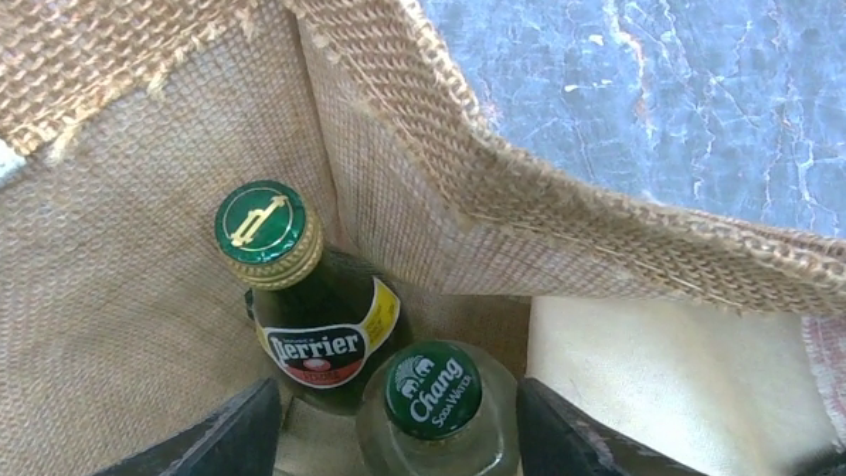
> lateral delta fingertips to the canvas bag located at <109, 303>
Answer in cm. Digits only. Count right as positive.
-8.0
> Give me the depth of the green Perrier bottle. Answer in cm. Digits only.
18.1
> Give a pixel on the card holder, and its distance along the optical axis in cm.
Not in view
